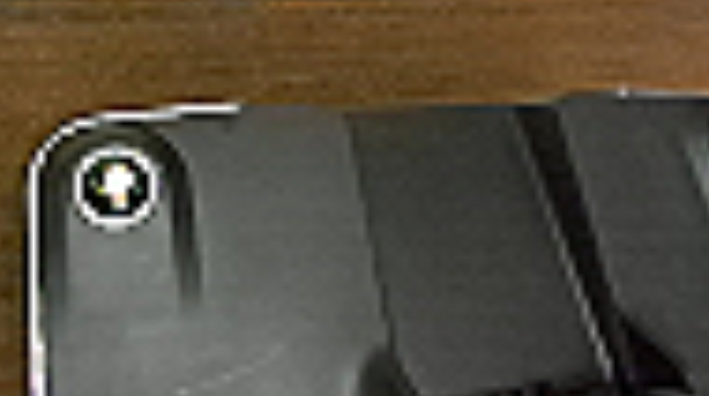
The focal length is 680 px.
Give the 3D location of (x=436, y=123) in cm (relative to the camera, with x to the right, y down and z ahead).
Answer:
(7.2, -6.6, 59.7)

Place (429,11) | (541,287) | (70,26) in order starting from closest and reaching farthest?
(541,287), (70,26), (429,11)

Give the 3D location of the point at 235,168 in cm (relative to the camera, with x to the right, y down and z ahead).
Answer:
(-8.5, -2.2, 47.9)

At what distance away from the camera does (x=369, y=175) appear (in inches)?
21.73

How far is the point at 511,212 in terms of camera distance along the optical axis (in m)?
0.581

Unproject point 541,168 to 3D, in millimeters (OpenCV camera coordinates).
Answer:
(162, -27, 599)

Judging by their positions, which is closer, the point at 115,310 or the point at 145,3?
the point at 115,310

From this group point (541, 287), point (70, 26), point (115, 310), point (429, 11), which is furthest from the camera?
point (429, 11)

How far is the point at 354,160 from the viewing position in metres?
0.510

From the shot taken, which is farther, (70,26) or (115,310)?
(70,26)

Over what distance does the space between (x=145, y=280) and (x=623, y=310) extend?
1.184ft

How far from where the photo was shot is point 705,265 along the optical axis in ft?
1.927

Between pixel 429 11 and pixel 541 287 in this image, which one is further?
pixel 429 11

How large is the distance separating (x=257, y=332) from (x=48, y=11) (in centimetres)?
48.7

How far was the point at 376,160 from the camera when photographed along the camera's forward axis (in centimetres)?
56.1

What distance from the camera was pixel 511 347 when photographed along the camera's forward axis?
535 mm

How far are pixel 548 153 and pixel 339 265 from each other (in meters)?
0.227

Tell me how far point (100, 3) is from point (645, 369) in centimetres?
67.0

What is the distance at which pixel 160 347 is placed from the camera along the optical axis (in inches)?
17.01

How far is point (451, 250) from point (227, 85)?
238 mm

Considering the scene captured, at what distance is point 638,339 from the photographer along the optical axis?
1.776ft

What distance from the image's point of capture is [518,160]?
0.607 meters

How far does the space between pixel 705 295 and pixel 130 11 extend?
633 mm
